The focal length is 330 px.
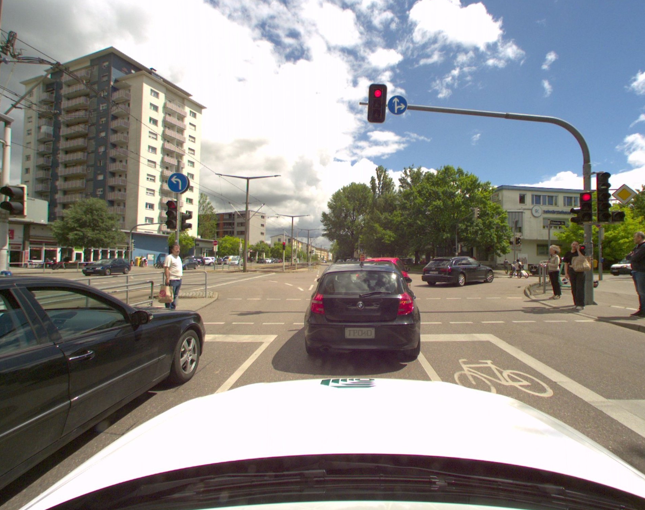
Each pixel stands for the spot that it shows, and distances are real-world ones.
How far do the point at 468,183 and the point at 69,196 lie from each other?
243 ft

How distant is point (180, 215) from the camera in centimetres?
7172

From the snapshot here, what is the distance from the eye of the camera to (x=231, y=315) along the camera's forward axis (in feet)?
28.2

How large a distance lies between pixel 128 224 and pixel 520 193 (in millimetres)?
66161

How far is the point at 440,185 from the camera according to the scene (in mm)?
39770

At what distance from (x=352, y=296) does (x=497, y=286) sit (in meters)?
12.8

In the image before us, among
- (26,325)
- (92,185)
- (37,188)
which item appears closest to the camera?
(26,325)

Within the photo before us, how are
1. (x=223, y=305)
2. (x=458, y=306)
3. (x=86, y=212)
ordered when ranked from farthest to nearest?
(x=86, y=212)
(x=223, y=305)
(x=458, y=306)

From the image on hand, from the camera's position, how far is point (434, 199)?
40.9 meters

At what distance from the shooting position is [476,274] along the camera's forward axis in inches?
644

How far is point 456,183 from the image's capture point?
36.8 m

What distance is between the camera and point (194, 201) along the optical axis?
250 ft

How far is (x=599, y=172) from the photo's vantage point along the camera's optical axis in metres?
8.56

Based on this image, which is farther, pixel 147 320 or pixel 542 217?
pixel 542 217

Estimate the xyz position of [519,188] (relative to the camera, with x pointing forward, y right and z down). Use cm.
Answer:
(4035, 2515, -832)

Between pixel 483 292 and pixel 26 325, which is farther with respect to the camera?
pixel 483 292

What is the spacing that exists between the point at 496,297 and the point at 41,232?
5868cm

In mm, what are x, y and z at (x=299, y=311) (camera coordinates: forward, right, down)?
(9144, -597, 1523)

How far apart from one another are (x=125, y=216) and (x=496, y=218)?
209ft

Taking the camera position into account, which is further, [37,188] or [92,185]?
[37,188]

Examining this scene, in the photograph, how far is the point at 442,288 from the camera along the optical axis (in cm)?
1465

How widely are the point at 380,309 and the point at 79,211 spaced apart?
173 feet

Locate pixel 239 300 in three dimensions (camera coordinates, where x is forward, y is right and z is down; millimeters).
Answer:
(11332, -2748, 1520)
